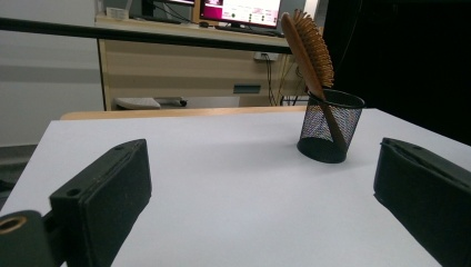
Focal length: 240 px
Suppose someone mistakenly exchanged the positions of the cup and the monitor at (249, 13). Would the cup end up on the left or right of the monitor from this camera's view? left
If a laser pointer's dot moved from the cup to the monitor on a screen displaying this picture, would it travel right or left? left
Would the cup take up less of the picture if it were relocated to the monitor's position? yes
Moving at the same steady speed straight from the camera, which could the gripper reach first, the cup or the monitor? the cup
Scanning this photo from bottom to top, which do you reach first, the cup or the monitor? the cup
Ranked by vertical place in the image, with rank 1 nearest the top edge, which of the monitor or the cup has the lower-numbered rank? the monitor
